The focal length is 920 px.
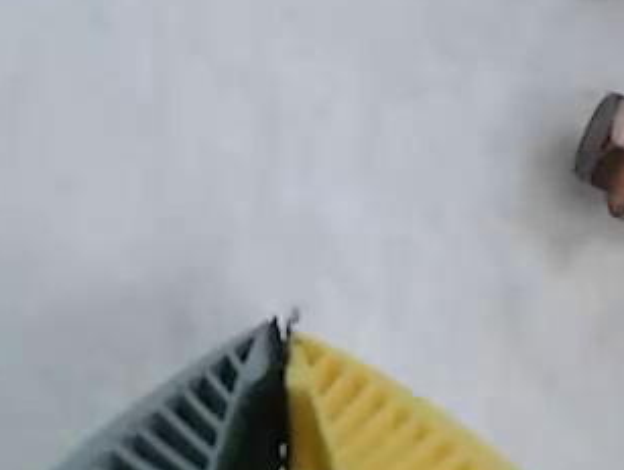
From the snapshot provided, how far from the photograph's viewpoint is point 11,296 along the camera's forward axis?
169 mm

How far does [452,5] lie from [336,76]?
0.025m

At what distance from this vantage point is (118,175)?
169 mm

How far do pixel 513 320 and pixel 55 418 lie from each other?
8.2 centimetres

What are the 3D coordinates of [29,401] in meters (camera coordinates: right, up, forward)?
(-0.050, -0.029, 0.166)

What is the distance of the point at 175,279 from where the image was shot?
6.55 inches

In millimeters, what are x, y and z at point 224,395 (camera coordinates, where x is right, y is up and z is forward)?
(-11, -20, 117)

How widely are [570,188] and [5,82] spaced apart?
10.6 centimetres

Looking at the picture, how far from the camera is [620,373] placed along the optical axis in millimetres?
157

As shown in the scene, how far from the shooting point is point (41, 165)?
171 mm

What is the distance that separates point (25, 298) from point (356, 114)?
68mm

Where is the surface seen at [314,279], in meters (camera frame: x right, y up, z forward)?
(0.000, -0.008, 0.164)

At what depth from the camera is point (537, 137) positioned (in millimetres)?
162

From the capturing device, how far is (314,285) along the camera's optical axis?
16.4cm

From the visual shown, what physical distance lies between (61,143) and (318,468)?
0.278ft

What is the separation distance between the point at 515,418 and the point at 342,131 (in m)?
0.059

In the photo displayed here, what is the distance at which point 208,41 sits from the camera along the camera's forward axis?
0.170 meters

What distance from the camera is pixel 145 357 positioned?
165mm
